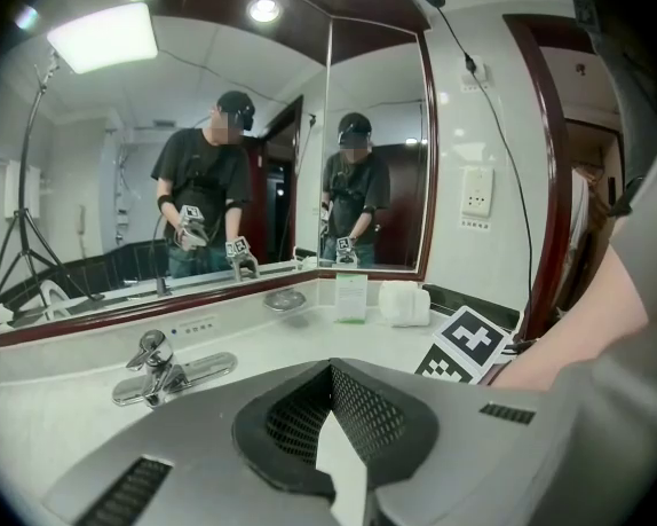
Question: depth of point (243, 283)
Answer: The camera is separated from point (243, 283) by 39.4 cm.

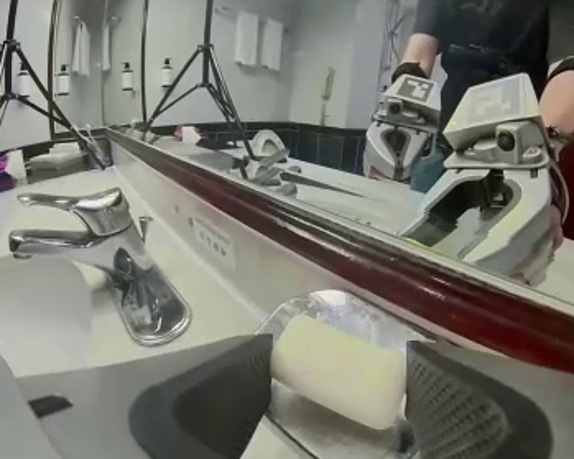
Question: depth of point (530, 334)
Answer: The camera is separated from point (530, 334) by 7.7 cm.

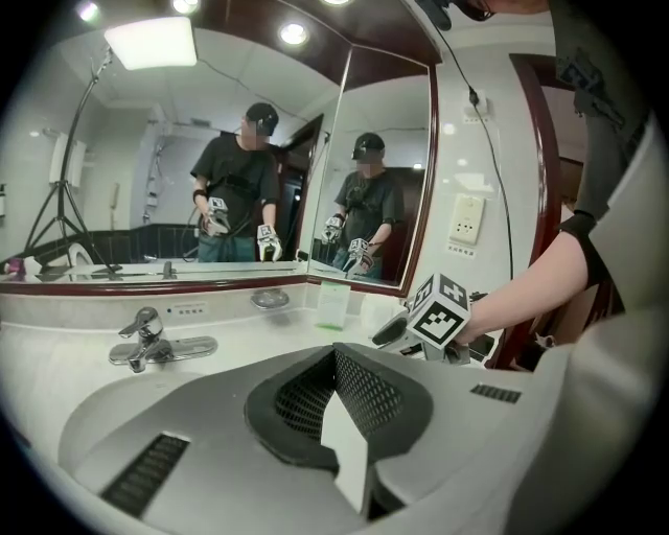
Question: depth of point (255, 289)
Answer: The camera is separated from point (255, 289) by 43.0 cm.

